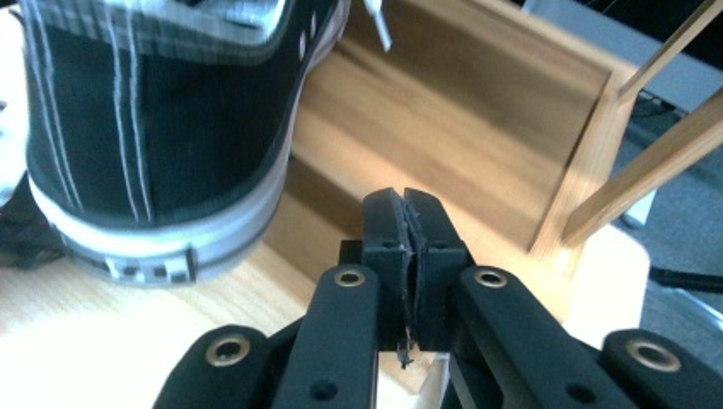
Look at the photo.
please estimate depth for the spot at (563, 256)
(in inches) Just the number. 6.2
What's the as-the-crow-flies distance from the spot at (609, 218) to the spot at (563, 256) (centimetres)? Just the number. 2.3
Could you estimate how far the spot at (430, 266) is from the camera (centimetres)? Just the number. 7.9
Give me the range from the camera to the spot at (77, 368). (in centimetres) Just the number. 26.3
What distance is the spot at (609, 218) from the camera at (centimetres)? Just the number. 14.4
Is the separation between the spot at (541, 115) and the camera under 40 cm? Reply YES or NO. YES
